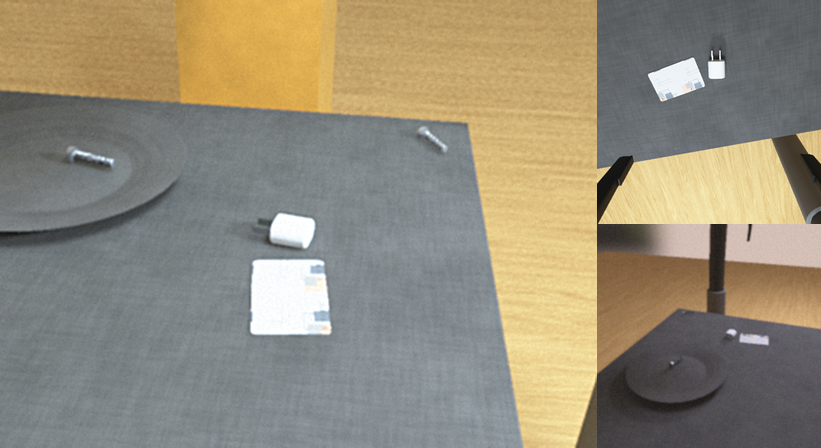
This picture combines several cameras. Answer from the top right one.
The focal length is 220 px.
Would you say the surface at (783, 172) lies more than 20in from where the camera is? Yes
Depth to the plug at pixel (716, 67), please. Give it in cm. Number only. 36.4
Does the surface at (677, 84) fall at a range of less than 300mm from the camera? No
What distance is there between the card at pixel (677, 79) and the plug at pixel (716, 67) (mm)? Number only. 76
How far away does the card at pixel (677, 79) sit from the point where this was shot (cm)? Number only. 39.3
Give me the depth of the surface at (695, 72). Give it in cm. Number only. 38.6
